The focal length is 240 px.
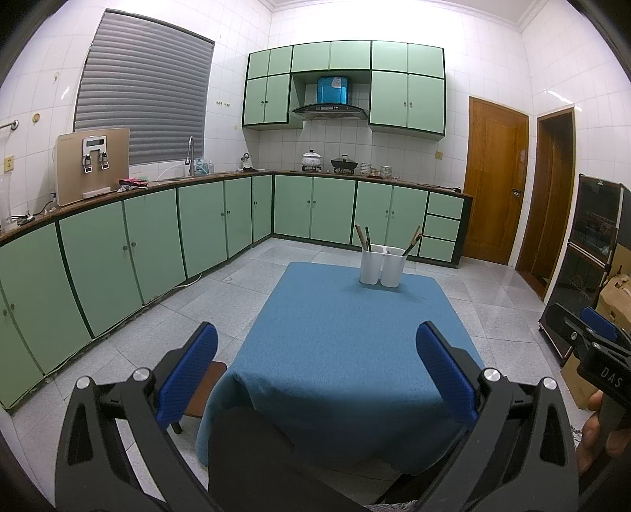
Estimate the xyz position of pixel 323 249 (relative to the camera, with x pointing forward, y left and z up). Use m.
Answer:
(2.583, -0.073, 0.095)

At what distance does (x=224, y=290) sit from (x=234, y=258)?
1.957 feet

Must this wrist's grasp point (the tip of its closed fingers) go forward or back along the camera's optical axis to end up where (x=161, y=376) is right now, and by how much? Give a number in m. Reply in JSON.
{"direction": "back", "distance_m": 0.060}

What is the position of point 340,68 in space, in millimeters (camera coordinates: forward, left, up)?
(2001, -256, 2043)

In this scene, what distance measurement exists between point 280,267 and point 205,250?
2.185 ft

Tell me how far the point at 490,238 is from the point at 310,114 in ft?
8.868

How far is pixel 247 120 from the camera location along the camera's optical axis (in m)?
2.552

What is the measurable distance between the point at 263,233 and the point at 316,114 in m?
1.508

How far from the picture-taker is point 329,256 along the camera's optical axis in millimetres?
2405

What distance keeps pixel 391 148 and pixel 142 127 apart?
2.606m

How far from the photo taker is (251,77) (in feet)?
7.604

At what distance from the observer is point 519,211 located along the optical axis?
7.401 feet

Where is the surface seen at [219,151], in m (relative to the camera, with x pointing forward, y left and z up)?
(2.369, 1.092, 1.194)

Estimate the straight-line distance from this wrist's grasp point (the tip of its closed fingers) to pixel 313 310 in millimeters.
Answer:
545

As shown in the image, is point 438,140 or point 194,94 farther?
point 438,140

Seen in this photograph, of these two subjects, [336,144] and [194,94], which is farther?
[336,144]

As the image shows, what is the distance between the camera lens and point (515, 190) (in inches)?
86.02

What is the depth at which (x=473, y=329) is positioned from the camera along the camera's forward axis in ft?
4.417

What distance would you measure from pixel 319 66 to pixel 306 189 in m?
1.467

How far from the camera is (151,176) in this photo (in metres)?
1.621

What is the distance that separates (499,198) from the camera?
2316 millimetres

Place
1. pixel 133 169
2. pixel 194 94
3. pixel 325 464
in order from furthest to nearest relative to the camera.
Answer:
pixel 194 94 → pixel 133 169 → pixel 325 464

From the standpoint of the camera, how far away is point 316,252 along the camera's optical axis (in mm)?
2487

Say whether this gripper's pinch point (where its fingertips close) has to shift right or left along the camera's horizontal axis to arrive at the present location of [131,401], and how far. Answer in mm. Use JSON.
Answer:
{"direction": "left", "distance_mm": 63}

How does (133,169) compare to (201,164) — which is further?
(201,164)

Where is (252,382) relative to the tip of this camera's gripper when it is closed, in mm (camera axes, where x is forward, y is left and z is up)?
(297, 129, -214)

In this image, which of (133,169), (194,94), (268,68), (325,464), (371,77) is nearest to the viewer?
(325,464)
